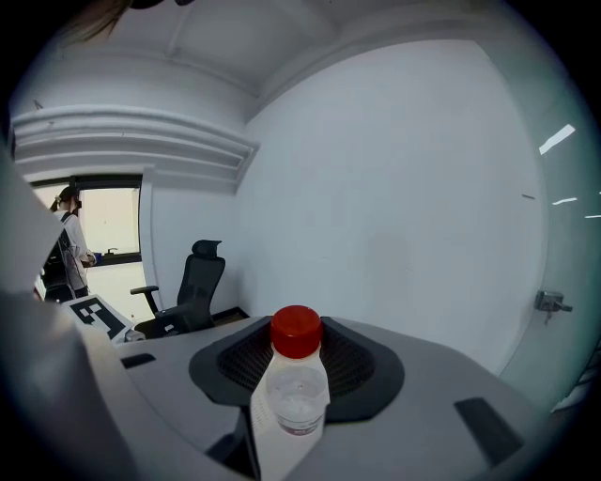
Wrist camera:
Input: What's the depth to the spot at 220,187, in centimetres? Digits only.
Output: 143.3
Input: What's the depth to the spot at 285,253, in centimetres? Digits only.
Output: 106.6
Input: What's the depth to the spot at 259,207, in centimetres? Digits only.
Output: 124.7
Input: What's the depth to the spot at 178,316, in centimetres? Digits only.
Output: 61.0
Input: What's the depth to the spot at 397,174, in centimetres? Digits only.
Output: 54.8
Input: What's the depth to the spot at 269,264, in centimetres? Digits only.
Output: 121.0
